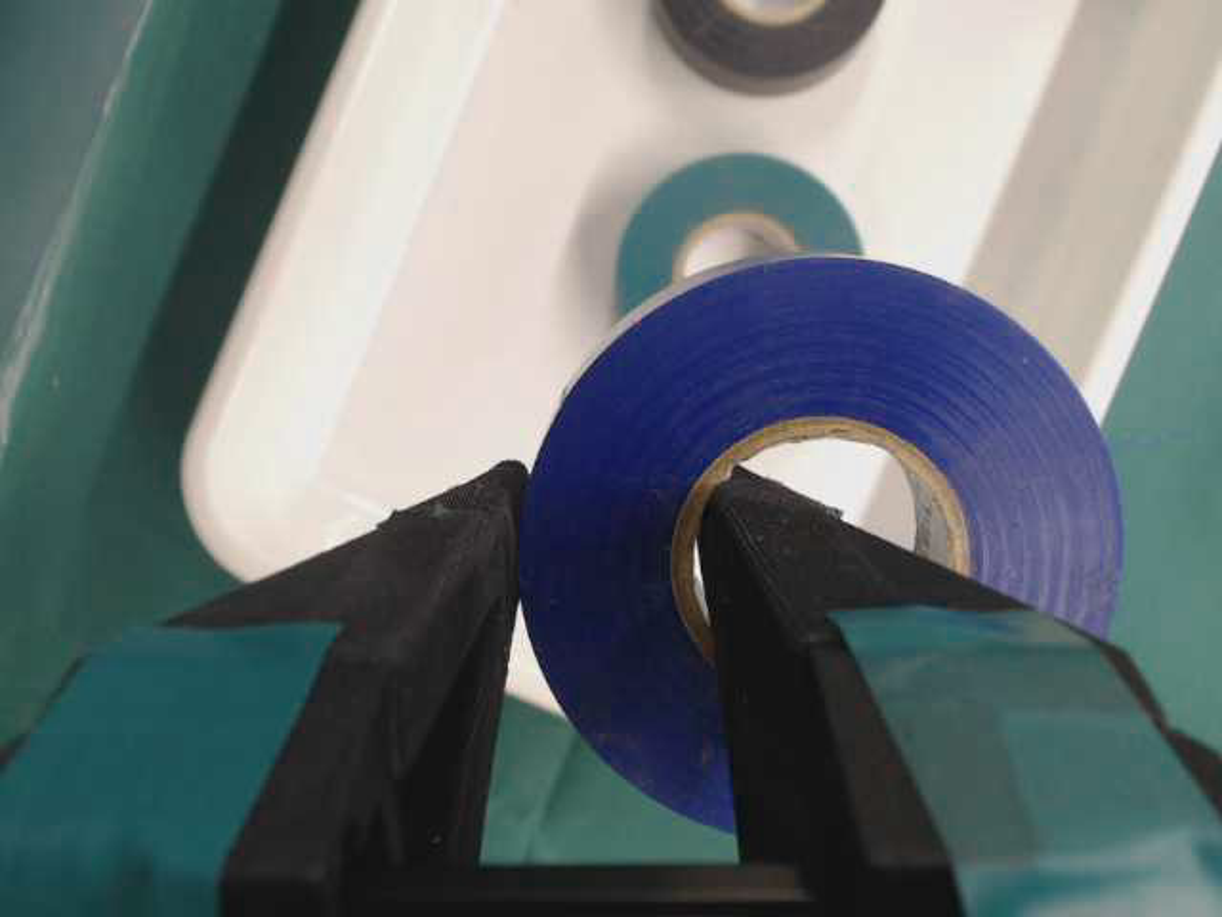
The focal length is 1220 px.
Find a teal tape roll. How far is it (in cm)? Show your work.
Location: (757, 191)
Endpoints: (621, 247), (834, 193)
Size in the image = √((834 − 621)² + (247 − 193)²) = 220 px
True size ≈ 6.2 cm
Distance from the camera = focal length × true size / size in the image = 1220 × 6.2 / 220 = 34.4 cm
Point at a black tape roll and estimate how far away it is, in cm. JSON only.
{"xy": [760, 52], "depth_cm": 34.3}
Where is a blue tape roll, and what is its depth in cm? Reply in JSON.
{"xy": [749, 348], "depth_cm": 14.3}
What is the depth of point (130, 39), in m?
0.363
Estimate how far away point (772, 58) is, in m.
0.343
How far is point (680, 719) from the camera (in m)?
0.151
